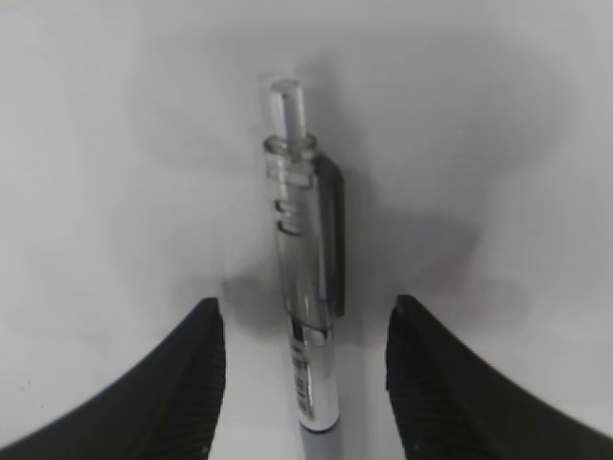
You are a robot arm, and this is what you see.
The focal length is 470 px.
How much distance separates the camera from the pen near (308, 316)?
11.1 cm.

So how far away from us is point (594, 394) in this picture?
13.3 cm.

Camera distance of point (43, 14)?
9.0 cm.

